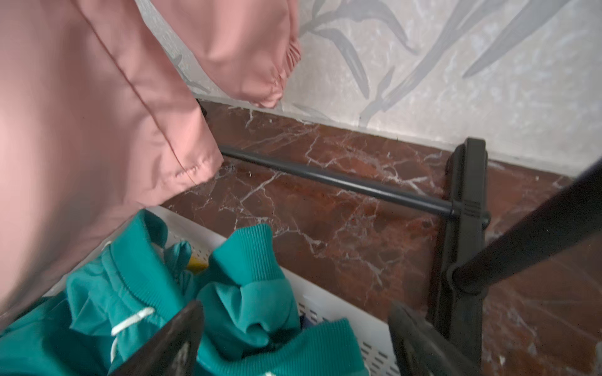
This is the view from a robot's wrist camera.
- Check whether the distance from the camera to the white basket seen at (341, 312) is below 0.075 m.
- no
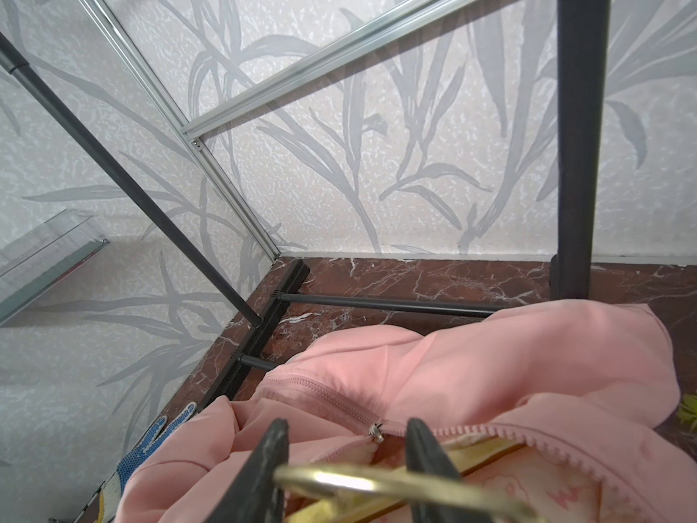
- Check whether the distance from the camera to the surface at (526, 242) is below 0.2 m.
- no
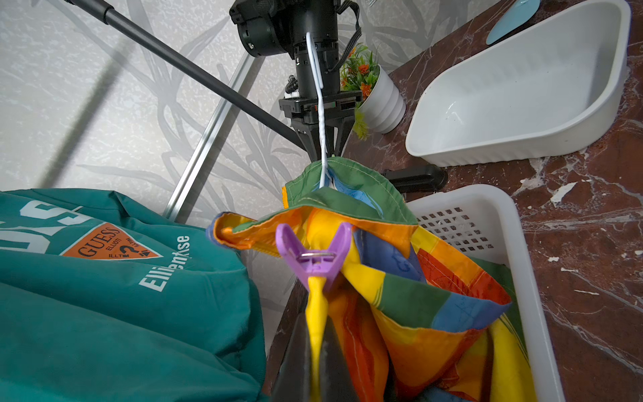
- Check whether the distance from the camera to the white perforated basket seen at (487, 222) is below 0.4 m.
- yes
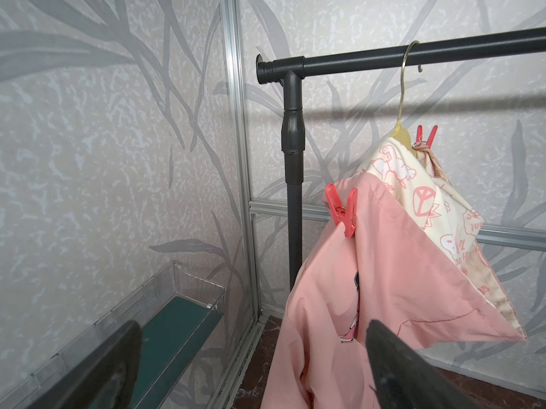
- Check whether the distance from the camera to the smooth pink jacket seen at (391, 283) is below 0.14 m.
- no
